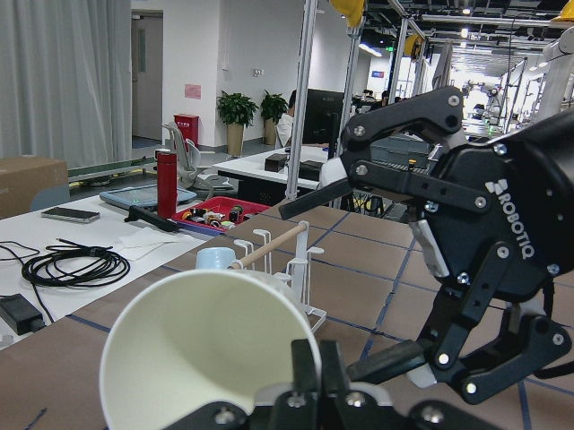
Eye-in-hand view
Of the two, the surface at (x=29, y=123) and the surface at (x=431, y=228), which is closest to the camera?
The surface at (x=431, y=228).

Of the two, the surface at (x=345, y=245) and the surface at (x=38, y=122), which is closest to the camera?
The surface at (x=345, y=245).

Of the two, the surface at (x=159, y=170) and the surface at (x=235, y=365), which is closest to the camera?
The surface at (x=235, y=365).

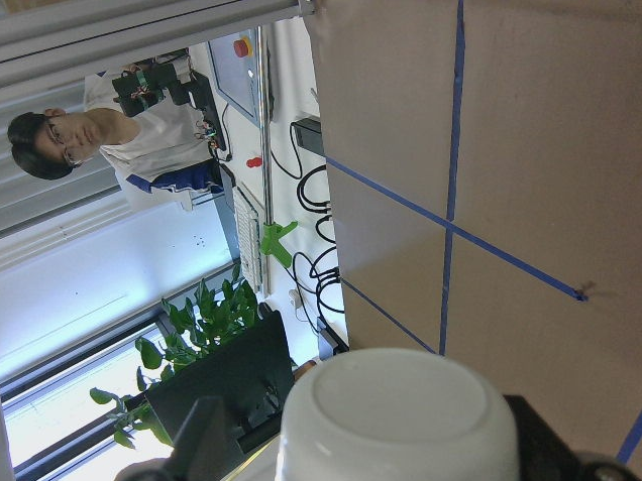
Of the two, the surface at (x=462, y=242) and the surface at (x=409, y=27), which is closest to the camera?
The surface at (x=409, y=27).

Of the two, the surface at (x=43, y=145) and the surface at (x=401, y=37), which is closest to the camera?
The surface at (x=401, y=37).

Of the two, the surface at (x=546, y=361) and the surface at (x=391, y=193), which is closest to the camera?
The surface at (x=546, y=361).

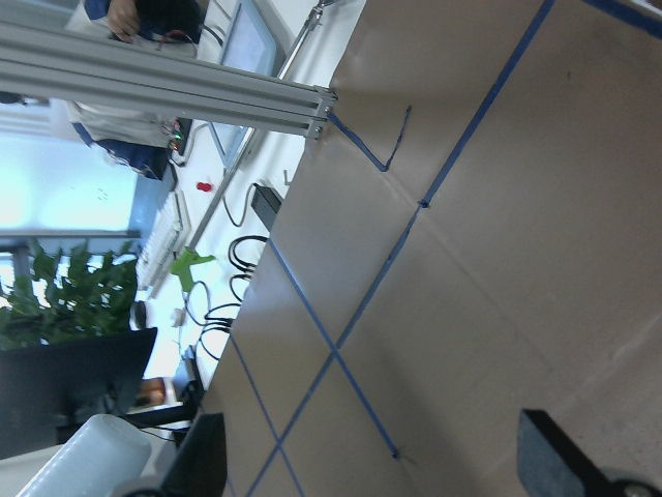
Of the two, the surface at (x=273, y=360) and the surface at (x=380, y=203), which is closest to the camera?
The surface at (x=380, y=203).

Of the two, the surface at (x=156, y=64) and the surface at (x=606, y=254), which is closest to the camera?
The surface at (x=606, y=254).

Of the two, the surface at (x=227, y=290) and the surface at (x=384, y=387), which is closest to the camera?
The surface at (x=384, y=387).

